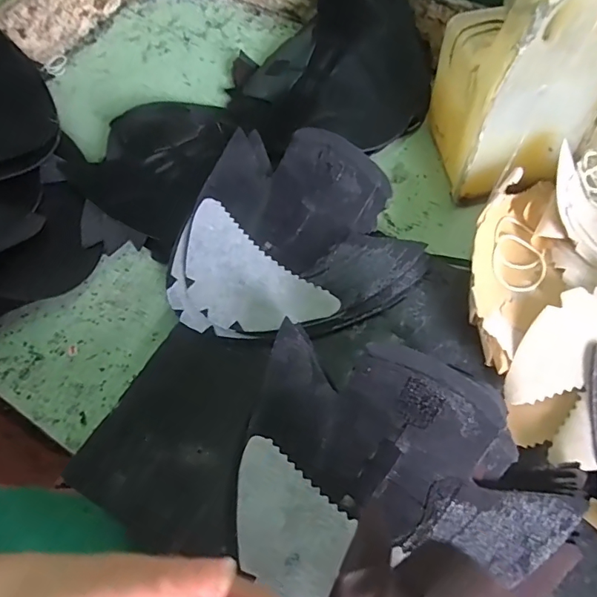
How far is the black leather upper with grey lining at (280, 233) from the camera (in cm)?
38.5
